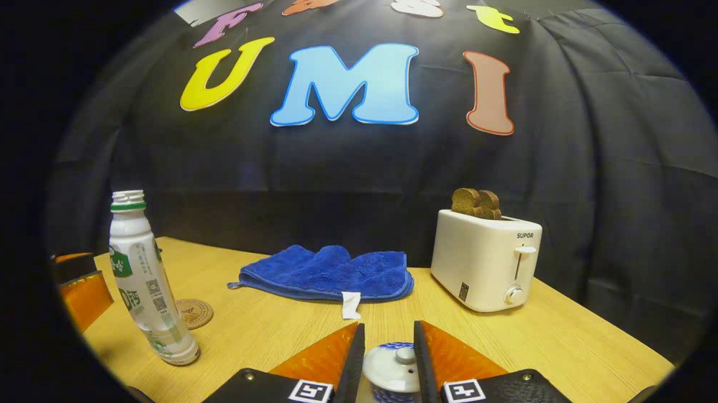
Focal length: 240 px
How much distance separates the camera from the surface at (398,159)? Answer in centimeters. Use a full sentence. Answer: The photo places the surface at (398,159) at a depth of 50.3 cm.
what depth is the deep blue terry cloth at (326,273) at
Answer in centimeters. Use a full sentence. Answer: The range from the camera to the deep blue terry cloth at (326,273) is 35.2 cm.
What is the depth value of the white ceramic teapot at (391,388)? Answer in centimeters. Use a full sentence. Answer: The camera sees the white ceramic teapot at (391,388) at a depth of 7.4 cm.
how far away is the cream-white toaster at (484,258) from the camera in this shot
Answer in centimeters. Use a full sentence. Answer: The cream-white toaster at (484,258) has a depth from the camera of 27.6 cm.
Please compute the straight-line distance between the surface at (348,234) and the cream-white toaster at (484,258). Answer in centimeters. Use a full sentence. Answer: Between the surface at (348,234) and the cream-white toaster at (484,258), the distance is 31.8 cm.
